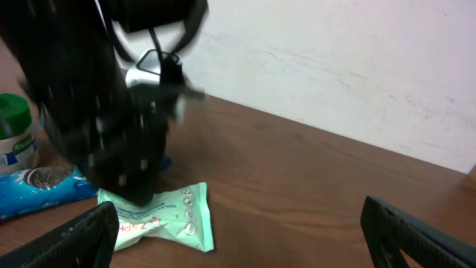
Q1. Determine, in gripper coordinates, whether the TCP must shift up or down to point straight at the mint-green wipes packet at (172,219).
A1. down

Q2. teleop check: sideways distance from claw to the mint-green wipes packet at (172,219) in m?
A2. 0.067 left

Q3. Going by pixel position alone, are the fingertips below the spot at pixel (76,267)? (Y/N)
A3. N

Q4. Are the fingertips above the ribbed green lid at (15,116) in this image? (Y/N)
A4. N

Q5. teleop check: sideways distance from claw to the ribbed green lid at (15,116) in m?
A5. 0.226 left

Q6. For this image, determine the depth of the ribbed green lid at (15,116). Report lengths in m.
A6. 0.245

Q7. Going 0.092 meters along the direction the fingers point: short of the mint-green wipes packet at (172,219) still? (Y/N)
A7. Y

